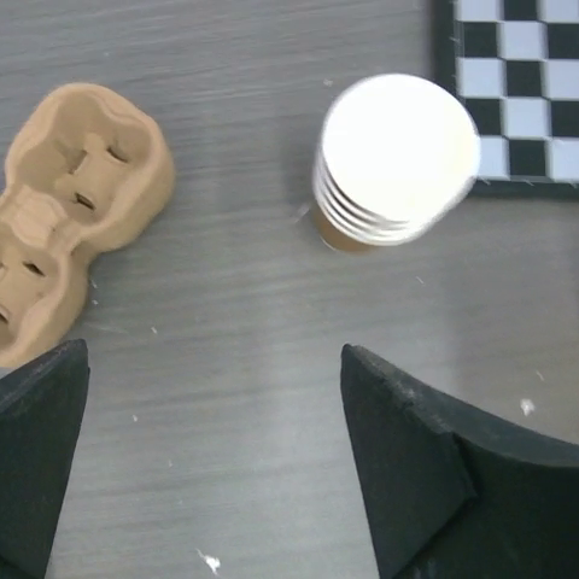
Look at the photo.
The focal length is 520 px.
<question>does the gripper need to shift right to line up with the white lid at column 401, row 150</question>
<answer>yep</answer>
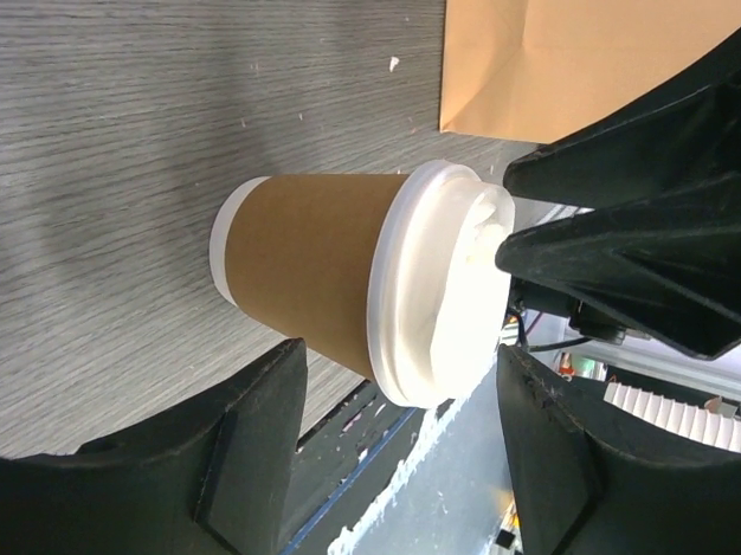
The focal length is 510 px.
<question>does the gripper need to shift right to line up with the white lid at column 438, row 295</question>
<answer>yep</answer>
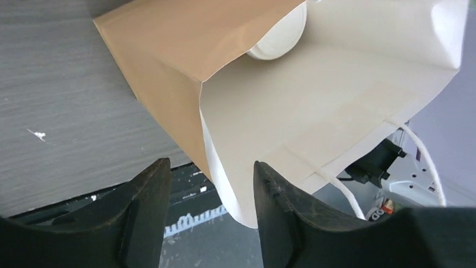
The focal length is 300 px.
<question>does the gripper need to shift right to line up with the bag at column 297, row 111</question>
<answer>yep</answer>
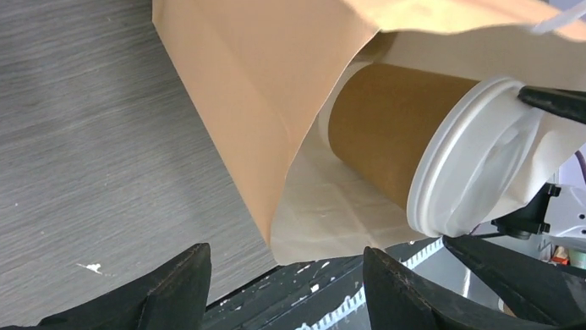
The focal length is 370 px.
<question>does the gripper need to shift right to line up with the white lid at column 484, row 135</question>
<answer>yep</answer>
